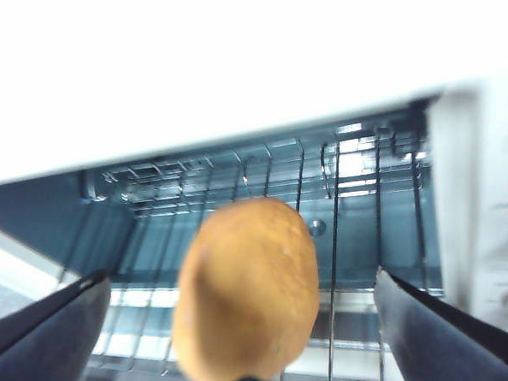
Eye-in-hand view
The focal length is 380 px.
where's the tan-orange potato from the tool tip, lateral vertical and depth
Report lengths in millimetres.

right 1, down 12 and back 1

